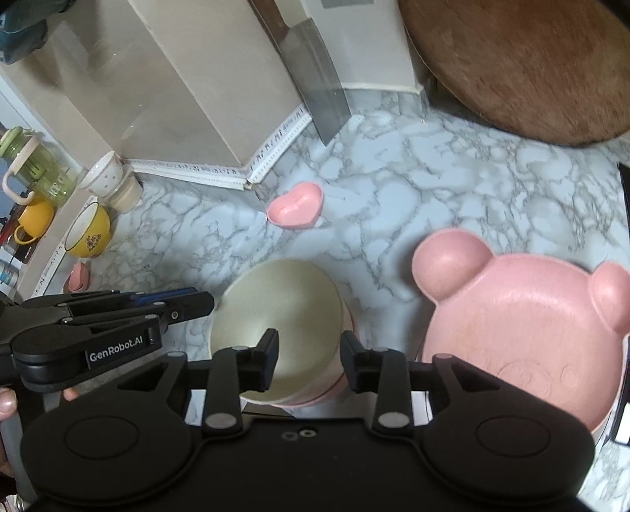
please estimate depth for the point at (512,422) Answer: The camera is 48 mm from the point at (512,422).
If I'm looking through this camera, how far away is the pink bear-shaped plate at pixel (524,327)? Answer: Roughly 204 mm.
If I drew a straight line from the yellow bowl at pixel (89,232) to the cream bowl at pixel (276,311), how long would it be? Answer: Straight line: 519 mm.
